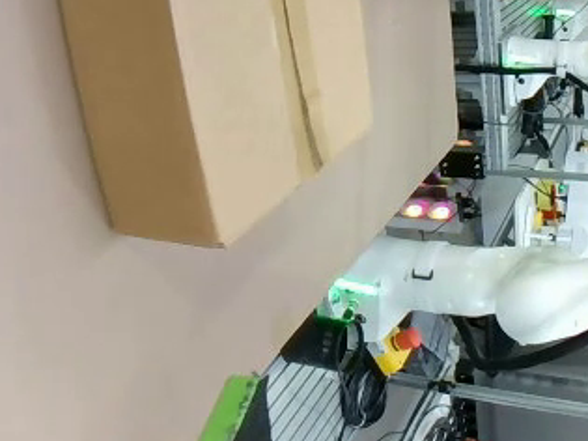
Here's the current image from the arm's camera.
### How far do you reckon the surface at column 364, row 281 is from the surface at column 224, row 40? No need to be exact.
Roughly 65 cm.

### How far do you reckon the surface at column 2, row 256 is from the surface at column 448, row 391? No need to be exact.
Roughly 108 cm.

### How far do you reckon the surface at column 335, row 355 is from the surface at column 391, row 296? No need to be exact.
Roughly 13 cm.

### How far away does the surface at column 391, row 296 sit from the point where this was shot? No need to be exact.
Its depth is about 103 cm.

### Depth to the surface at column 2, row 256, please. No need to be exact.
It's about 42 cm away.

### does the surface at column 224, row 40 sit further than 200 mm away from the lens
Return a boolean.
True

